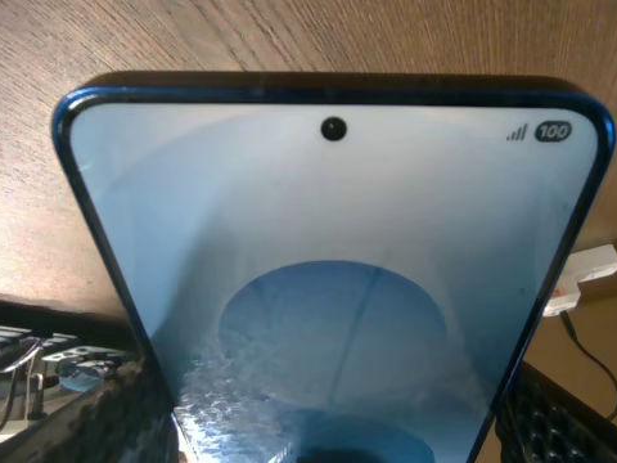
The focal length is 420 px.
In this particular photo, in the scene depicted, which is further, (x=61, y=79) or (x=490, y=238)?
(x=61, y=79)

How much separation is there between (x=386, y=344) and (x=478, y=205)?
32 millimetres

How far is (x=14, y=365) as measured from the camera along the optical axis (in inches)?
17.20

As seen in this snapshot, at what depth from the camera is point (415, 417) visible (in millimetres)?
90

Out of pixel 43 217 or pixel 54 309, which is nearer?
pixel 43 217

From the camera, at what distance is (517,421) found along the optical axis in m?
0.08

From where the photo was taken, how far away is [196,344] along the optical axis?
80 mm

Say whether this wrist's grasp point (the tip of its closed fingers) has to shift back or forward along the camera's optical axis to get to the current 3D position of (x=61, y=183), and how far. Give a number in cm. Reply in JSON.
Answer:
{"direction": "forward", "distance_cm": 14.1}

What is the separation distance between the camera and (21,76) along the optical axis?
0.561 feet

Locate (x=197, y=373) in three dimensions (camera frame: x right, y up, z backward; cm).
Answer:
(-2.2, -2.8, -8.4)

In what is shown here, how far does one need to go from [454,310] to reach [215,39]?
0.464 feet

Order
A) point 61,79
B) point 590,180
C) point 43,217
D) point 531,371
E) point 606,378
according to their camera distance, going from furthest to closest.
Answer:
point 606,378
point 43,217
point 61,79
point 531,371
point 590,180

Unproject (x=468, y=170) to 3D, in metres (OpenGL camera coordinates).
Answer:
(0.023, 0.009, -0.058)

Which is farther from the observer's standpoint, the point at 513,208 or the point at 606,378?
the point at 606,378

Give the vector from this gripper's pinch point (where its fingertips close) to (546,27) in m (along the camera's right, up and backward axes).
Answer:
(0.098, 0.124, -0.079)

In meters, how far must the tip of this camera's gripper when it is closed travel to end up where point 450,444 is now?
0.03

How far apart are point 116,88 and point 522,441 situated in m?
0.09

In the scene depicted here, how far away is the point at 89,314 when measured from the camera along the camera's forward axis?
1.436 ft

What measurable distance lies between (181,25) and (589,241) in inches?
18.25

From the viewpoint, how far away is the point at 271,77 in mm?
57

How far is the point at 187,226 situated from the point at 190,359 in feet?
0.10

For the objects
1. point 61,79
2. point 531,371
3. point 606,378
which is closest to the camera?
point 531,371

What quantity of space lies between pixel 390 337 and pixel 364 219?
26 millimetres

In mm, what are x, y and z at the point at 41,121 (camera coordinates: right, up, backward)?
(-118, 49, -194)

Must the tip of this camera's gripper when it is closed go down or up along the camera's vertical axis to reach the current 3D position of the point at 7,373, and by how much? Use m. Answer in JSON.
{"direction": "down", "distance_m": 0.110}

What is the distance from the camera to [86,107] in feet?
0.19

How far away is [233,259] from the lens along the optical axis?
0.07m
